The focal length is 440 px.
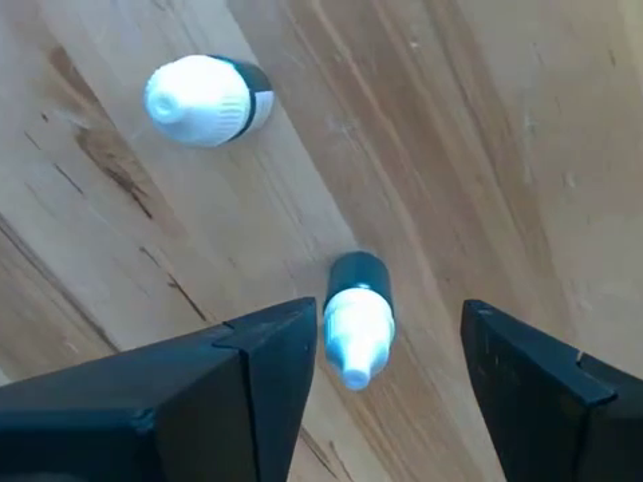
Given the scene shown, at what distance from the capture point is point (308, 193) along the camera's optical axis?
13.0cm

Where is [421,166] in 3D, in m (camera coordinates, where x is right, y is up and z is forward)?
(0.029, 0.021, 0.124)

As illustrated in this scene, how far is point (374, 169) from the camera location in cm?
12.5

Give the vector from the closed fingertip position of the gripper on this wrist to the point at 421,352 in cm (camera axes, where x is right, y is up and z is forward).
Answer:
(1.5, -1.9, 3.6)

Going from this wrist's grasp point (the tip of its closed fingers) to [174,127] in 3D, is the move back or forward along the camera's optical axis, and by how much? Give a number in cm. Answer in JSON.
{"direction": "back", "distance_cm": 2.6}

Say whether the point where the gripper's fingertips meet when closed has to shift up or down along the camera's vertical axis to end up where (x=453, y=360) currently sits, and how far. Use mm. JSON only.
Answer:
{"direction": "down", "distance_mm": 22}

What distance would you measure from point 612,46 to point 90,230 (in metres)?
0.16

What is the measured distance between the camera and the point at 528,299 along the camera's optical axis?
13.4 centimetres

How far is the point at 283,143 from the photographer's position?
126 mm

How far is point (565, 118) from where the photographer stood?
116 mm

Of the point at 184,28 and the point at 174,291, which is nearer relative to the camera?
the point at 184,28

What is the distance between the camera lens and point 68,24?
0.12m

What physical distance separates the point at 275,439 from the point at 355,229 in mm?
72

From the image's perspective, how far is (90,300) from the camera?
149 mm

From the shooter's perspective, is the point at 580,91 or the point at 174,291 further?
the point at 174,291

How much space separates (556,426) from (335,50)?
0.10 meters

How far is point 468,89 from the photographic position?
0.12 metres

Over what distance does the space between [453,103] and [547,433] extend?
0.09 m

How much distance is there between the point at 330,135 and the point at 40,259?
10.1 cm

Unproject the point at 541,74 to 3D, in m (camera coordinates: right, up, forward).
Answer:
(0.060, 0.045, 0.112)

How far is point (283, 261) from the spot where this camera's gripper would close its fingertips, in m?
0.04

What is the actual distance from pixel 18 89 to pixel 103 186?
34mm

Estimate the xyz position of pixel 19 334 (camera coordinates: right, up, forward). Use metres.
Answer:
(-0.104, -0.032, 0.156)

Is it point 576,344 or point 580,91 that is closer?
point 580,91

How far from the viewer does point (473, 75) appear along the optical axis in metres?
0.11
